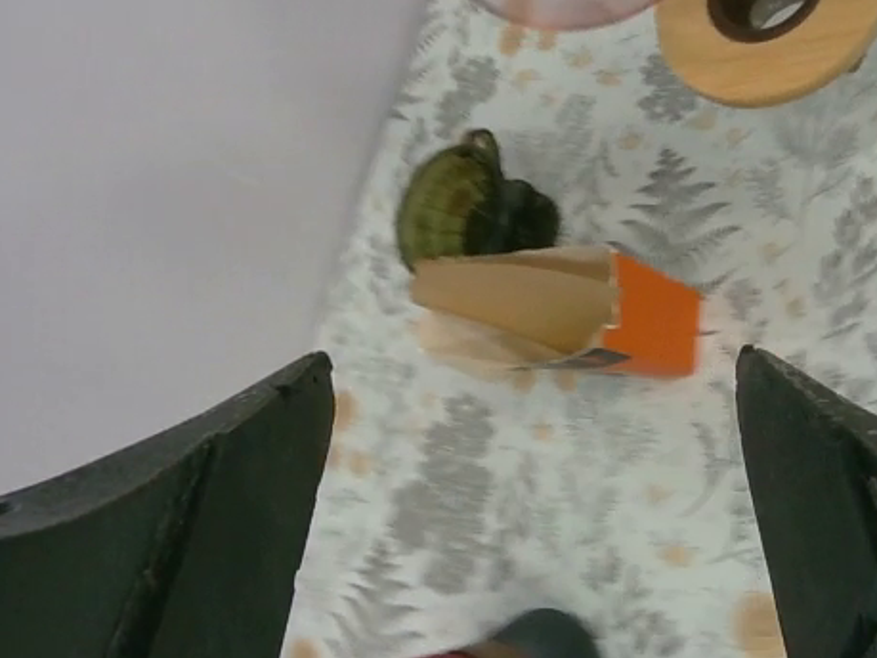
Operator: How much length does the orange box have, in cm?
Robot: 18.7 cm
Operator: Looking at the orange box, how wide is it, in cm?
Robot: 6.7 cm
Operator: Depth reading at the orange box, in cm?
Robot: 40.6 cm
